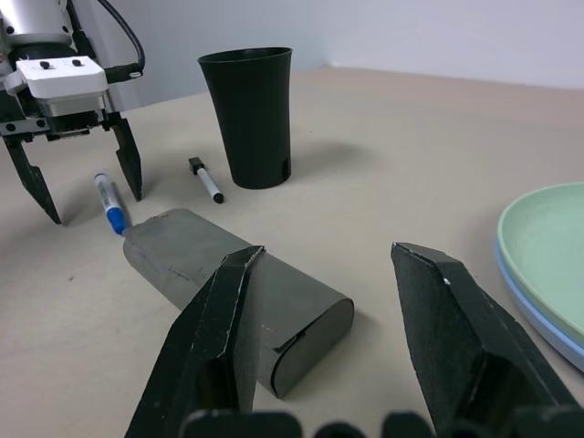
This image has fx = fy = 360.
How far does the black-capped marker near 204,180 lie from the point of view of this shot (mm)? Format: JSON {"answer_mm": 330}
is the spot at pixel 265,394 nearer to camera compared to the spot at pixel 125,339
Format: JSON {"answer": true}
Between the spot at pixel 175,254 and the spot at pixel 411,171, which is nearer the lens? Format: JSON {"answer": "spot at pixel 175,254"}
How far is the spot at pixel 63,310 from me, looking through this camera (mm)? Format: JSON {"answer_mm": 213}
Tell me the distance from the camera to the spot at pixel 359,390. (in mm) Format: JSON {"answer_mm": 154}
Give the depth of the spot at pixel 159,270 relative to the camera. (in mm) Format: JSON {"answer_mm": 206}
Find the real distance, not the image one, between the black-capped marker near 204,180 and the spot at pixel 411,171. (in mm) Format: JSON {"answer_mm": 190}
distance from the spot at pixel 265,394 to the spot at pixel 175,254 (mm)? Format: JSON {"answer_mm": 95}
